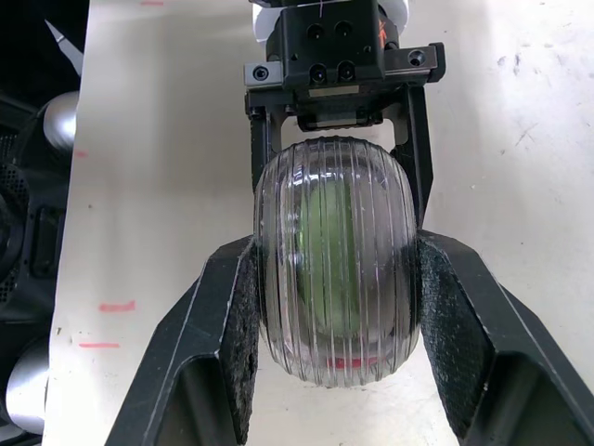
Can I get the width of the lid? about 0.038 m
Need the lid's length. about 0.063 m
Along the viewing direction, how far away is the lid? about 0.082 m
